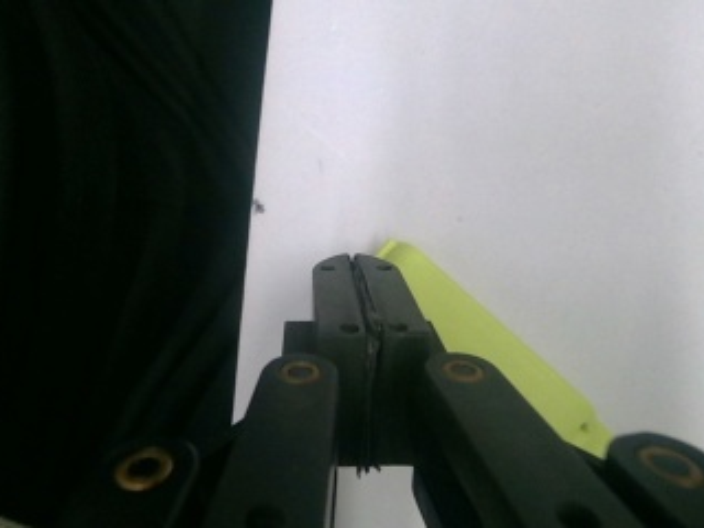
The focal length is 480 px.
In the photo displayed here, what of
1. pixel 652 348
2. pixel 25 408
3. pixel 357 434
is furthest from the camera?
pixel 25 408

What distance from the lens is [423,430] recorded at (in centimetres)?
6.8

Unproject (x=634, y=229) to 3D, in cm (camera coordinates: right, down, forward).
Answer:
(6.6, -0.8, 11.7)

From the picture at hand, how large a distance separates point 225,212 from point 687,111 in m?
0.17

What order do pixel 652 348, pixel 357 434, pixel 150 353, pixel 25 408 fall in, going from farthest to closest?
pixel 150 353
pixel 25 408
pixel 652 348
pixel 357 434

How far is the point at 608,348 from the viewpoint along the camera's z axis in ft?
0.38

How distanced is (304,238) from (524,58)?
69 mm

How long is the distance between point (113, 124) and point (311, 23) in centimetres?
11.4

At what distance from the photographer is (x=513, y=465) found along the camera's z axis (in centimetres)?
5.2

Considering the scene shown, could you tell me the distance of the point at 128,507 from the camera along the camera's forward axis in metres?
0.04

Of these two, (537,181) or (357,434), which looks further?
(537,181)

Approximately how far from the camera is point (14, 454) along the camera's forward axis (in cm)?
15.1

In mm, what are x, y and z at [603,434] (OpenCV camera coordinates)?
(53, 36, 106)

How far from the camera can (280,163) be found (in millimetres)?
117

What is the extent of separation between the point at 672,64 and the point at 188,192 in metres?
0.18

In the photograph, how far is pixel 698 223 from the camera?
4.63 inches

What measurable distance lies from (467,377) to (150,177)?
0.18 metres

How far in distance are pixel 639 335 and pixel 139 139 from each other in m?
0.19

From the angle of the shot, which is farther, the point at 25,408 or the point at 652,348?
the point at 25,408

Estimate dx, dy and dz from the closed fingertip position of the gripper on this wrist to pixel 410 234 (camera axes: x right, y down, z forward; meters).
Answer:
(0.015, -0.014, 0.004)

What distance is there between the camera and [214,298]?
0.21 metres

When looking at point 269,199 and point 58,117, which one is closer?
point 269,199

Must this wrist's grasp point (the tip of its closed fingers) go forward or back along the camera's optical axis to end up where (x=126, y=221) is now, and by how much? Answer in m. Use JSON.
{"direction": "forward", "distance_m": 0.073}

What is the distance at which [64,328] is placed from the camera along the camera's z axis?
164 millimetres

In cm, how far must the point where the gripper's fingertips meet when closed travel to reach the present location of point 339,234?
1.4

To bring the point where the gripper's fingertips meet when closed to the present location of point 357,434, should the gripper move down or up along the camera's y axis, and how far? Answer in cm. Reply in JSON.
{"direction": "down", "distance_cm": 2.0}

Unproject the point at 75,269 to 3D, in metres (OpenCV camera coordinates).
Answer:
(-0.102, 0.002, 0.168)
